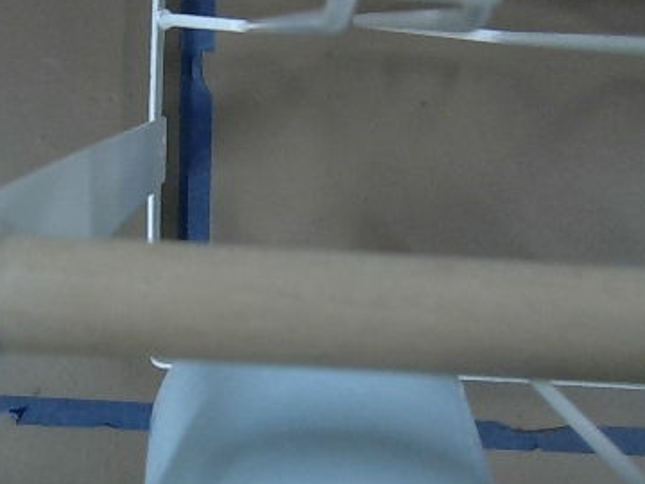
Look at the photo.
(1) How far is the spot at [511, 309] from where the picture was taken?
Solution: approx. 3 in
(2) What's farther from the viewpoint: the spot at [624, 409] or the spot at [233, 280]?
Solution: the spot at [624, 409]
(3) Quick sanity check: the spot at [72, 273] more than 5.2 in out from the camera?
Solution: nope
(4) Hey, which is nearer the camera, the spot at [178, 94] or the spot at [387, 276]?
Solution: the spot at [387, 276]
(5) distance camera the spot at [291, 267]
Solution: approx. 3 in
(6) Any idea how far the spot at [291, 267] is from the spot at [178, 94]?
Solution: approx. 7 in
